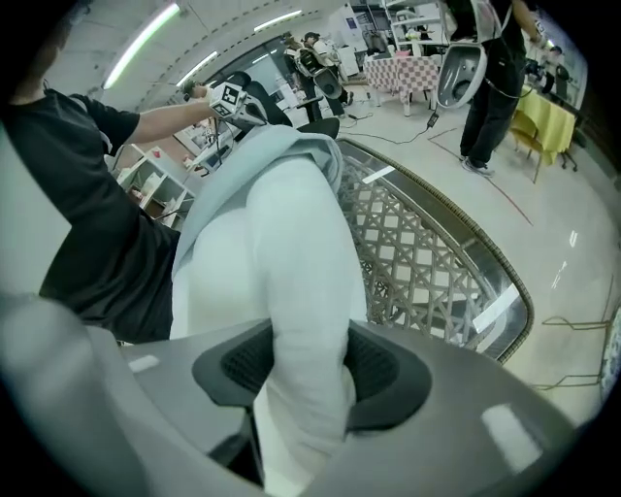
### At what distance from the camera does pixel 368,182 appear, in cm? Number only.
30.1

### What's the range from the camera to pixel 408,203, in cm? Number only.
23.5

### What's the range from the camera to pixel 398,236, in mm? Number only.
224

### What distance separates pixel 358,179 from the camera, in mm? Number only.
318

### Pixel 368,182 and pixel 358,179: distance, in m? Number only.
0.028

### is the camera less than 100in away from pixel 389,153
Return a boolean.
true

